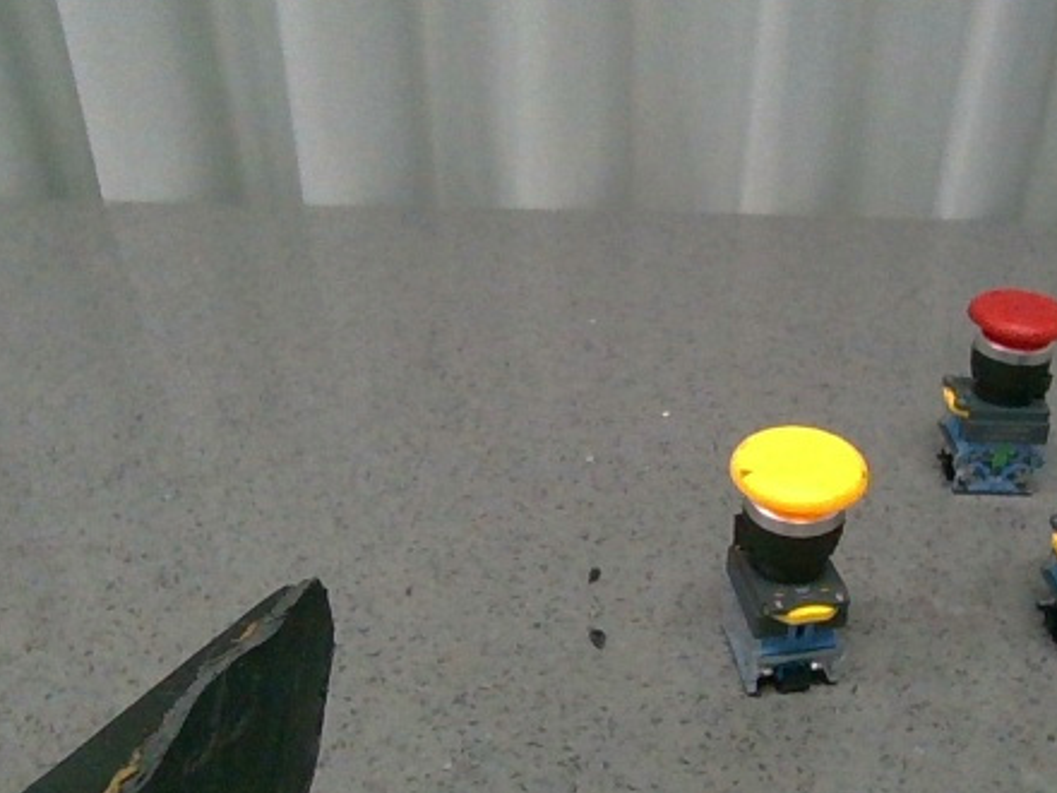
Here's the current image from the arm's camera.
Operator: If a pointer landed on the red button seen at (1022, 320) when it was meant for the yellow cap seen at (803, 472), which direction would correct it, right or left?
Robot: Left
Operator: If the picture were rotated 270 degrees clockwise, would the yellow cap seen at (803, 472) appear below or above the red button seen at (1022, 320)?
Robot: Below
